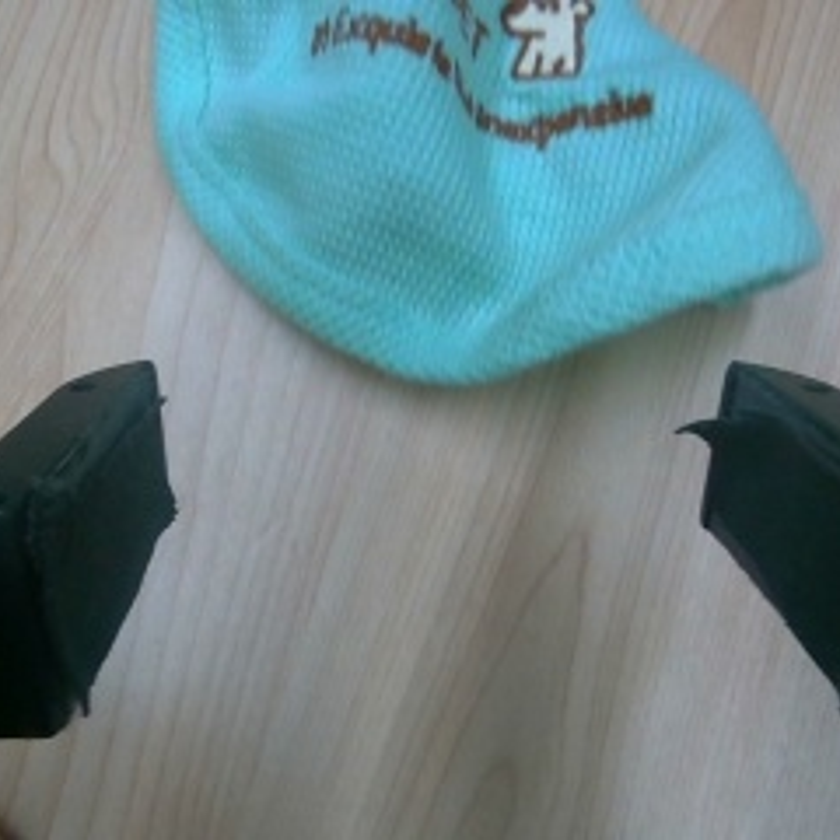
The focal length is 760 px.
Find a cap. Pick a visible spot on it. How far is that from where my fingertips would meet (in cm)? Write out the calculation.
Where the fingertips would meet: pixel (446, 470), depth ≈ 11.4 cm
Cap: pixel (481, 173), depth ≈ 16.4 cm
Forward = object depth - fingertip depth = 16.4 - 11.4 = 5.0 cm
Right of the fingertips ≈ 1.2 cm
Down from the fingertips ≈ -6.1 cm
Distance = sqrt(forward^2 + right^2 + down^2) = sqrt(5.0^2 + 1.2^2 + (-6.1)^2) = 8.0 cm
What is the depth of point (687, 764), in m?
0.146
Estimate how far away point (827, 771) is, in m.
0.142
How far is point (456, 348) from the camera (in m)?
0.164
